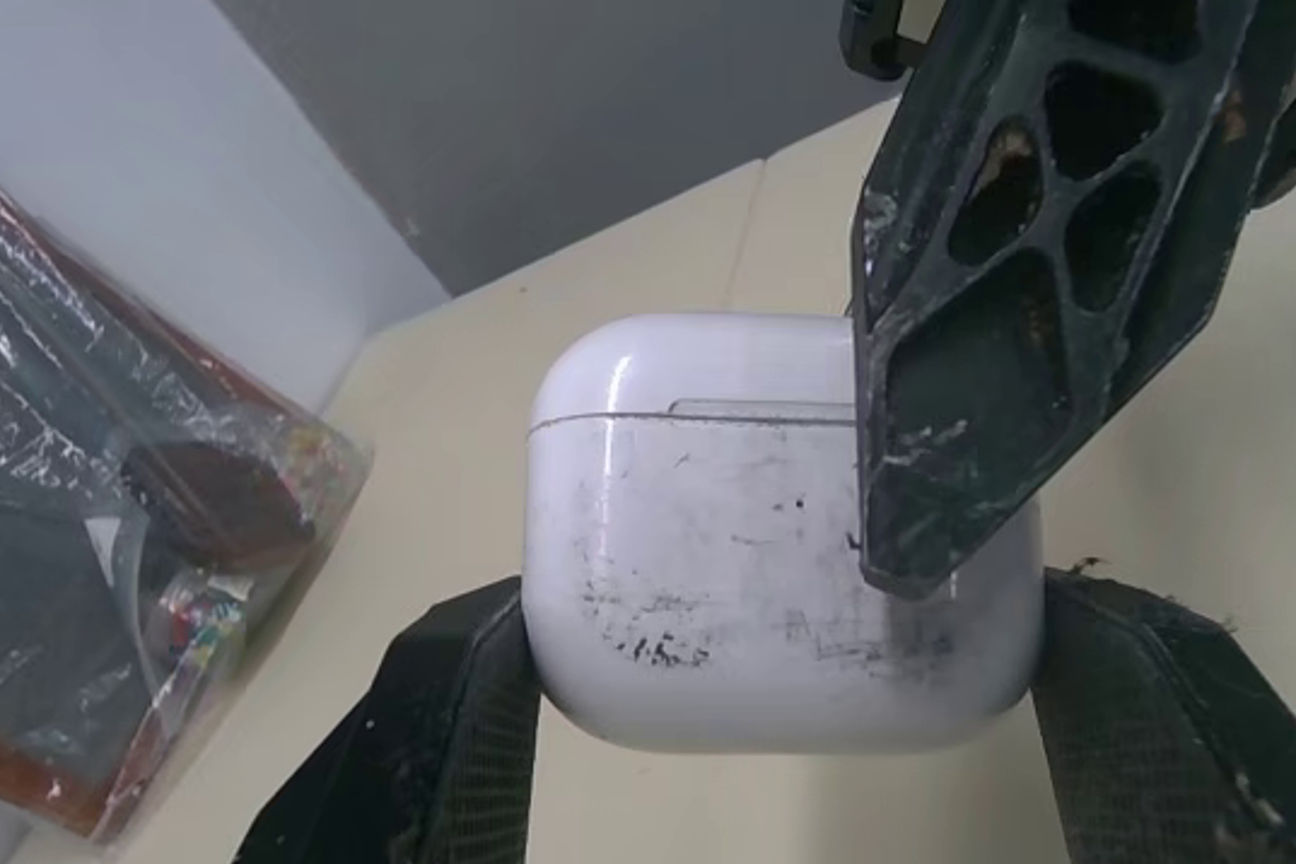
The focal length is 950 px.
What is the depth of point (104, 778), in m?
0.46
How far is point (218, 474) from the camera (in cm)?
52.5
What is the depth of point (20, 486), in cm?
46.1
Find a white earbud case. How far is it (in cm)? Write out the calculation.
Location: (780, 527)
Endpoints: (780, 751), (787, 317)
Apparent span = √((787 − 780)² + (751 − 317)²) = 434 px
True span ≈ 4.2 cm
Distance from the camera = focal length × true span / apparent span = 950 × 4.2 / 434 = 9.2 cm
